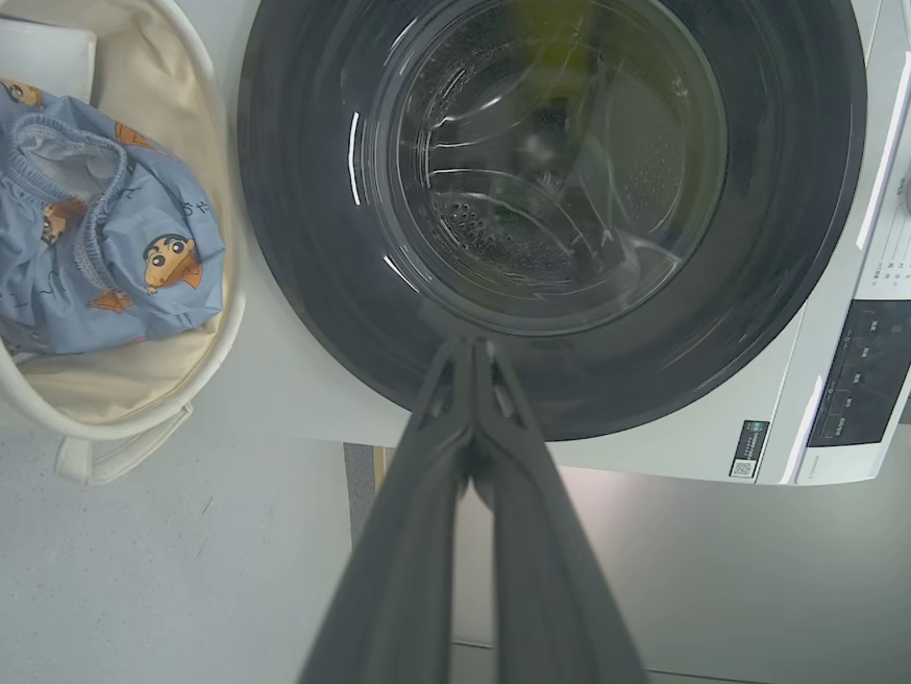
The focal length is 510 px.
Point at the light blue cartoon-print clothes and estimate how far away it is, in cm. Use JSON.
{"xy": [92, 225], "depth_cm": 32.0}
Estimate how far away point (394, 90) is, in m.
0.442
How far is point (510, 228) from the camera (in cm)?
48.2
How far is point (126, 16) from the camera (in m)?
0.367
